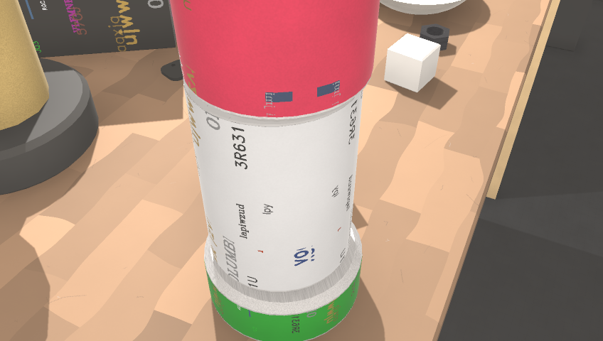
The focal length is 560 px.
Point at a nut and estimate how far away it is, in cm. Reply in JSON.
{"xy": [436, 34], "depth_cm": 52.7}
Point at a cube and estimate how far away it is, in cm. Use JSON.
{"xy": [412, 62], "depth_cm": 45.2}
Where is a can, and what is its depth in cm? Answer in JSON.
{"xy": [276, 192], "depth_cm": 22.7}
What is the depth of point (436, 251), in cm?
34.2
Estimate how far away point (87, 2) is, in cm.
48.0
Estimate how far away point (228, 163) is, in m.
0.223
